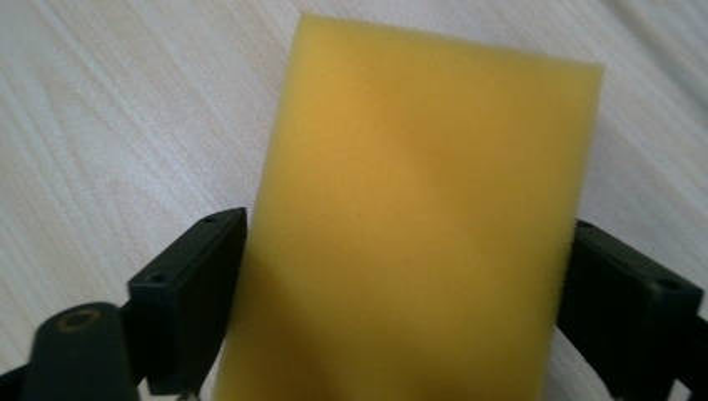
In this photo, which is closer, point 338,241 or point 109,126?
point 338,241

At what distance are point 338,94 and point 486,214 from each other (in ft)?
0.15

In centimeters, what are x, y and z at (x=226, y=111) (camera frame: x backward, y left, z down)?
(-11.5, 4.0, -2.9)

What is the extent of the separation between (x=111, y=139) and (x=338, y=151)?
0.08 meters

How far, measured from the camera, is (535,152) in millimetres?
84

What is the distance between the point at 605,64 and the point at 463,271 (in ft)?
0.25

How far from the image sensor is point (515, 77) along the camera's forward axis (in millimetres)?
84

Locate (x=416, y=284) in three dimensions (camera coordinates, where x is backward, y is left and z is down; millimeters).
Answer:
(-82, -15, 19)

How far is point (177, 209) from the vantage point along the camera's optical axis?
115 millimetres

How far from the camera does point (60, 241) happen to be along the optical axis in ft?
0.39

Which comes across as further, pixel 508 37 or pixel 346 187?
pixel 508 37

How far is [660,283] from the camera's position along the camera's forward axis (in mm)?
62

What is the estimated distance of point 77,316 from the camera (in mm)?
61

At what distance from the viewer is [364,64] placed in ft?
0.28

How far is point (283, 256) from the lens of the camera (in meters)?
0.07

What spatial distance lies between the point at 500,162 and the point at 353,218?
0.04 meters

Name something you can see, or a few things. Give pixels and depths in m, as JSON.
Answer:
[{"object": "yellow sponge", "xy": [426, 219], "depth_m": 0.086}]

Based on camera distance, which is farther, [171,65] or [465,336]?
[171,65]
